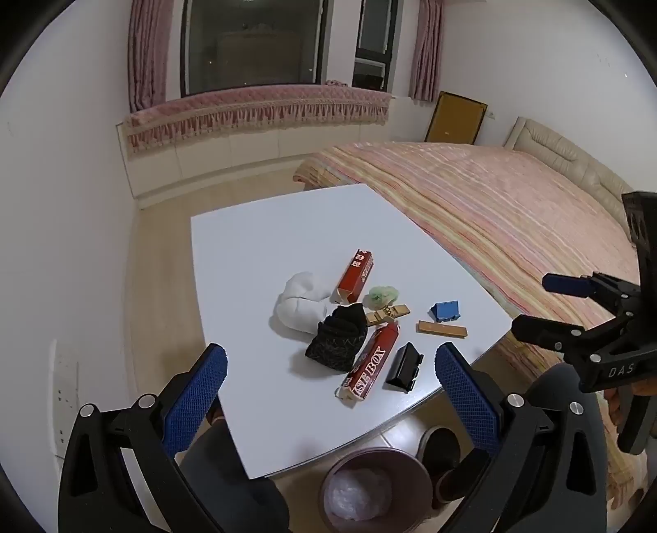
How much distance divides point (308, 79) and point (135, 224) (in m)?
2.00

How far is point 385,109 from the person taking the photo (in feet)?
5.53

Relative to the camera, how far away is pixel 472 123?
200.7cm

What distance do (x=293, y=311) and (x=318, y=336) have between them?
0.04 metres

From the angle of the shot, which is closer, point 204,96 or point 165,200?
point 204,96

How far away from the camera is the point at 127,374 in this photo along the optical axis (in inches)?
22.45

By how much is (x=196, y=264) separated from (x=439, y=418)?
0.72 m

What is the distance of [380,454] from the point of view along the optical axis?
0.40 metres

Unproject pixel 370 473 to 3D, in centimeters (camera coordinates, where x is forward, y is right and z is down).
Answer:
(47.6, 9.7, 48.0)

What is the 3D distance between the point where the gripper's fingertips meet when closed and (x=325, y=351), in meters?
0.07

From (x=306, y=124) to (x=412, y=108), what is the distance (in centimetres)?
170.2

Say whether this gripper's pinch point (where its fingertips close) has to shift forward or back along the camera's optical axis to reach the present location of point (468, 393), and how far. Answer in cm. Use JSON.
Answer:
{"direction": "back", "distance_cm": 5.4}

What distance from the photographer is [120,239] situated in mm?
858

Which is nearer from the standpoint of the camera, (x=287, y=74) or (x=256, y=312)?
(x=256, y=312)

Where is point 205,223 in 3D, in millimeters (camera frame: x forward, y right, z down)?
(363, -201, -88)

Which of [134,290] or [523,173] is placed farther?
[523,173]

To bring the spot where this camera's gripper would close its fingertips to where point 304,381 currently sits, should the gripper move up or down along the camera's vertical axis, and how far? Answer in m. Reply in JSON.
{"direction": "down", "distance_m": 0.056}

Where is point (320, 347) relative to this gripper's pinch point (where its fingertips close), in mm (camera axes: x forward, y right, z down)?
(68, -8, 21)

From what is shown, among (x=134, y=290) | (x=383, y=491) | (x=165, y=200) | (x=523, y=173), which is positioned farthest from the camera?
(x=165, y=200)

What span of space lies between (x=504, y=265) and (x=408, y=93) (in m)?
2.86

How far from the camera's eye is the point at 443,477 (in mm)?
393

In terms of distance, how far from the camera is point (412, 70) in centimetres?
205.0

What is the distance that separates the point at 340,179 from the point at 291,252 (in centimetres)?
56.8

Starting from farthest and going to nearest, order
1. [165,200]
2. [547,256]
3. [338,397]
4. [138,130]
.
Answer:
1. [165,200]
2. [138,130]
3. [547,256]
4. [338,397]

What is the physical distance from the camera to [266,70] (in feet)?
5.39

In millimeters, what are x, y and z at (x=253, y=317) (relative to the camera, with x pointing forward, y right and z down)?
(253, -81, 41)

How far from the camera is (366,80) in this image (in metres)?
2.09
